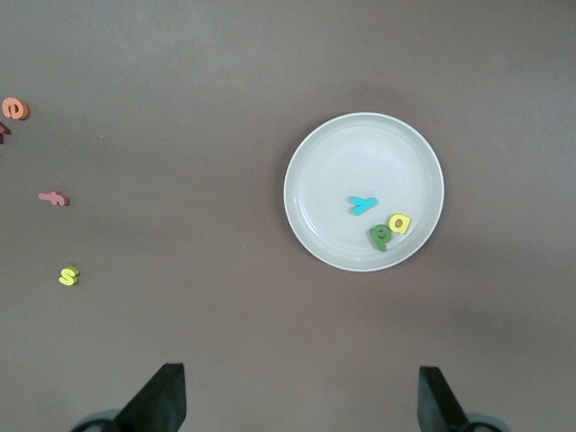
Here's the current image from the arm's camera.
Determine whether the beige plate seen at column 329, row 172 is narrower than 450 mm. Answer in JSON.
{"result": true}
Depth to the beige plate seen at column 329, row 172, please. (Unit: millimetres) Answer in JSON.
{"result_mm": 503}
